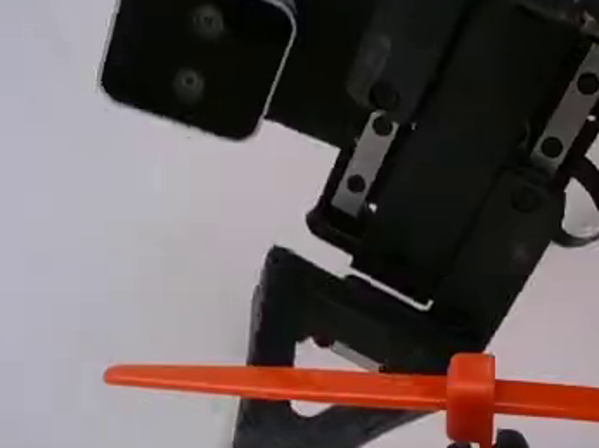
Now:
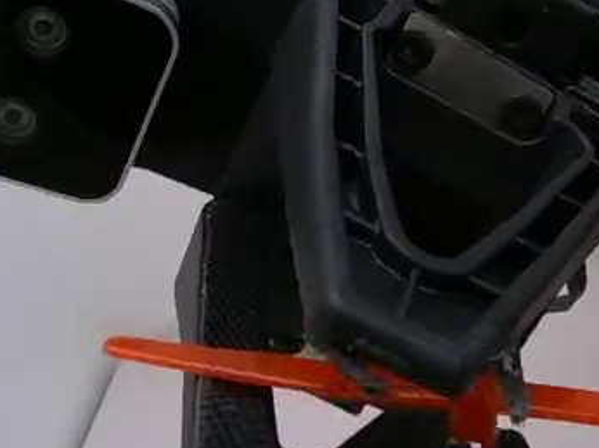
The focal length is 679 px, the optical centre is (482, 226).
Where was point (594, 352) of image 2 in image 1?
out of view
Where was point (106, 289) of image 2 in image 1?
[244, 292]
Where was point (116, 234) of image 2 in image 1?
[249, 241]
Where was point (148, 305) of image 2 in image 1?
hidden
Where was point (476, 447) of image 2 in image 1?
on the gripper
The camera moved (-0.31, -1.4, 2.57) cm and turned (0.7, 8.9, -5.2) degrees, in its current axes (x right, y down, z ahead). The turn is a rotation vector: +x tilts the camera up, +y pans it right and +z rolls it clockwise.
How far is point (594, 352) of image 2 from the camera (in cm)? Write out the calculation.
Match in image 1: out of view, so can't triangulate
Estimated depth ≈ 72.1 cm
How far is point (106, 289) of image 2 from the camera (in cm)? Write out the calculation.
Match in image 1: (244, 292)
Lens distortion: small
Corrected for the turn = (244, 292) rotated by (-0.7, -8.9, 5.2) degrees = (112, 277)
Shift in y = 277 - 289 = -12 px
Pixels from centre = 277 - 226 = 51 px
Depth = (focal length × move down - pixels from centre × move ahead) / shift = (679 × (-1.4) - 51 × 2.57) / (-12) = (-950.6 - 131.07) / (-12) = -1081.67 / (-12) = 90.1 cm
